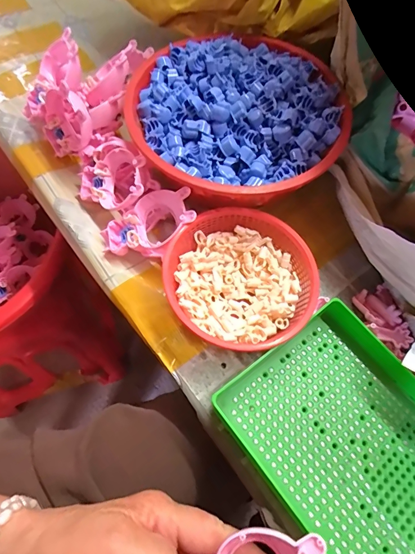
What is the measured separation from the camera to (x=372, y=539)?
0.263 metres

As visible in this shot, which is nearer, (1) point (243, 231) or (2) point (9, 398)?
(1) point (243, 231)

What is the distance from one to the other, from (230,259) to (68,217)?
0.185 m

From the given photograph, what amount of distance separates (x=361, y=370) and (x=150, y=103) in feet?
1.082

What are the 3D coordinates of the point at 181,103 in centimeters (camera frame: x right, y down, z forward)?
(-2.7, -17.6, 36.1)

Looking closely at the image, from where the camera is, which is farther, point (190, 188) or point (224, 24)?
point (224, 24)

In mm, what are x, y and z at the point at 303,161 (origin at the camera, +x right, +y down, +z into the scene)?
(95, -114, 350)

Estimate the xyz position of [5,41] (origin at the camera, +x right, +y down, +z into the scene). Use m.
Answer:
(-0.303, -0.352, 0.531)

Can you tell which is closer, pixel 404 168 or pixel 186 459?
pixel 186 459

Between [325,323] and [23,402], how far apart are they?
0.776 m

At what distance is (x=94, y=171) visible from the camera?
0.379 meters

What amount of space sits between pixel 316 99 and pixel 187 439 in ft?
1.157

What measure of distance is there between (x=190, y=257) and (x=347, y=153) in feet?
0.674

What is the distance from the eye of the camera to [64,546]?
18.9 centimetres

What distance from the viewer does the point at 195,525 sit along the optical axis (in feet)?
0.704

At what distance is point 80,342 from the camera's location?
0.768m

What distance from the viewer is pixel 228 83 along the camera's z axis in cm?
37.0

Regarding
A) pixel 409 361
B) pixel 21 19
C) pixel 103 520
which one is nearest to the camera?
pixel 103 520

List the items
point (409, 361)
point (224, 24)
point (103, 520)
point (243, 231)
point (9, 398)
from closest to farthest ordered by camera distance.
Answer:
point (103, 520) < point (409, 361) < point (243, 231) < point (224, 24) < point (9, 398)

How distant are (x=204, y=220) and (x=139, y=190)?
2.70 inches

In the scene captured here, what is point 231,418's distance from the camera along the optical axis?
0.966 ft

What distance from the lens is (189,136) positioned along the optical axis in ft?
1.181

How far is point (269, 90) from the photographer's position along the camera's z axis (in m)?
0.357
